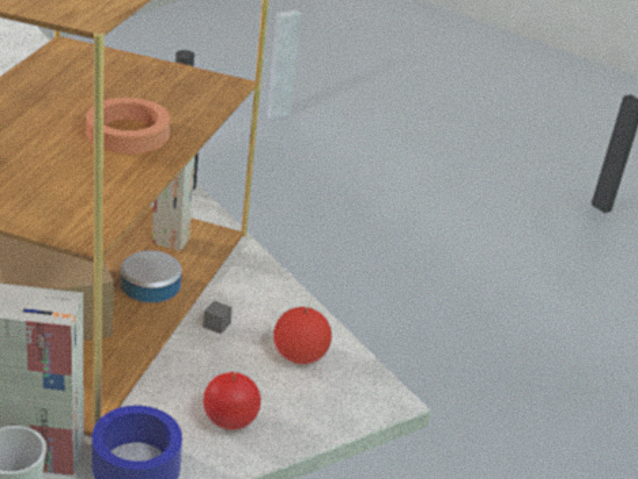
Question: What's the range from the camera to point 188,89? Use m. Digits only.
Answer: 1.47

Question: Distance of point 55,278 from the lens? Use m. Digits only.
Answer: 1.34

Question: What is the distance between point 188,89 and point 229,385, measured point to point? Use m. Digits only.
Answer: 0.43

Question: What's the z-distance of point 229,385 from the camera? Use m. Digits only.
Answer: 1.27

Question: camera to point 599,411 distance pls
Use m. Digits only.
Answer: 2.67

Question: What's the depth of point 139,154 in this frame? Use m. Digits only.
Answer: 1.30

